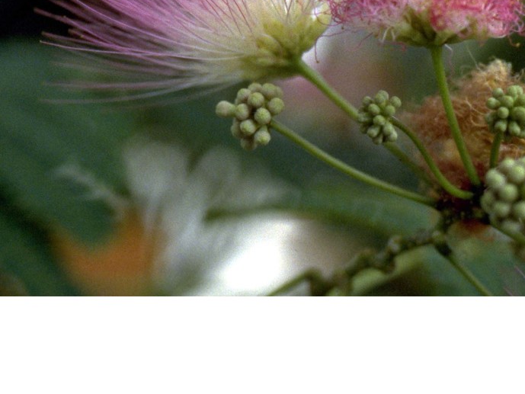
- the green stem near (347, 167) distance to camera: 16 centimeters
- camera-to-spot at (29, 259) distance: 18 centimeters
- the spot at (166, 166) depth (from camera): 20 centimeters
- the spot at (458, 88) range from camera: 17 centimeters
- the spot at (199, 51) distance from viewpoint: 17 centimeters
